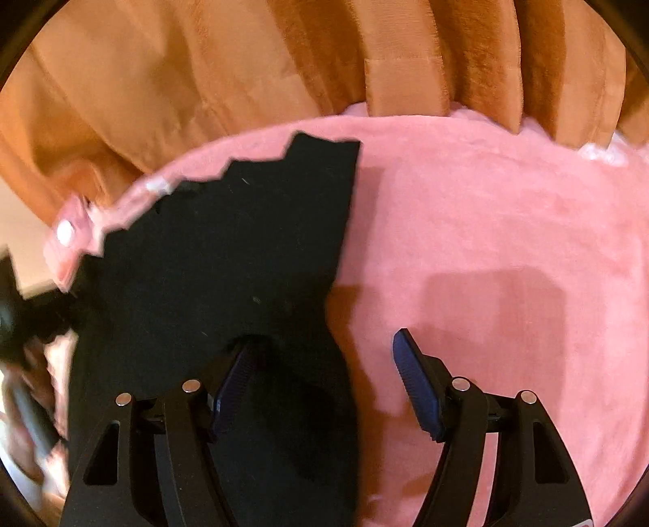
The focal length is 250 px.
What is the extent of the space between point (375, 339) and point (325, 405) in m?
0.043

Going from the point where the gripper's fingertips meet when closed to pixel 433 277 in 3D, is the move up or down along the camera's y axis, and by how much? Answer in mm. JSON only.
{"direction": "up", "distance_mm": 33}

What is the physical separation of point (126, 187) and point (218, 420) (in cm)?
46.8

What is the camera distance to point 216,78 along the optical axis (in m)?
0.194

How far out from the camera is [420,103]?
20.2 centimetres

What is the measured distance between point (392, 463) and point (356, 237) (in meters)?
0.138

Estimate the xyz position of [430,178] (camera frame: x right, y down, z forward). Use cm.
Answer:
(8.1, -7.4, 18.0)

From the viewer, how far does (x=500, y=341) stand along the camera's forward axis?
0.105 m

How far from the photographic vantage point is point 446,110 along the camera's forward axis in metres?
0.207

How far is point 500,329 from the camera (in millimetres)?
107

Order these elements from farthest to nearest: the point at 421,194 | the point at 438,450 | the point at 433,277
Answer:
1. the point at 421,194
2. the point at 433,277
3. the point at 438,450

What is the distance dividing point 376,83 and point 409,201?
0.133 m

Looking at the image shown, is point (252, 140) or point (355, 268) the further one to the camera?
point (252, 140)

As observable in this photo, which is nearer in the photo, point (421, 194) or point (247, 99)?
point (421, 194)

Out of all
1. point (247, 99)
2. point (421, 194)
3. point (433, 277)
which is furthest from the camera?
point (247, 99)

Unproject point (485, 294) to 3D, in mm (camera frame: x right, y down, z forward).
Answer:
(87, 12, 120)

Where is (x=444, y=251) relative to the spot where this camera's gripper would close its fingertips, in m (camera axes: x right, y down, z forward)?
(0.070, -0.049, 0.014)

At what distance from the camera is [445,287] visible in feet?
0.427

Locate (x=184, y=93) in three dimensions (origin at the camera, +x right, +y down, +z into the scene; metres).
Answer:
(-0.173, -0.214, 0.204)

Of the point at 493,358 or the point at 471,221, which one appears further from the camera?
the point at 471,221

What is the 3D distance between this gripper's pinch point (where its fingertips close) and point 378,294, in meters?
0.037

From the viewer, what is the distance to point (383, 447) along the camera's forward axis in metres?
0.099

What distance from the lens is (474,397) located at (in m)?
0.065

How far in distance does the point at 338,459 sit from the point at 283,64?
322mm

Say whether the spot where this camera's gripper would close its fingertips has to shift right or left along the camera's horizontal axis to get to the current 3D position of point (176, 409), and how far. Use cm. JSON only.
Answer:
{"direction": "left", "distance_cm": 4.9}

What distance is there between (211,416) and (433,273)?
13.0 centimetres

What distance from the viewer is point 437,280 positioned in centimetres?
13.4
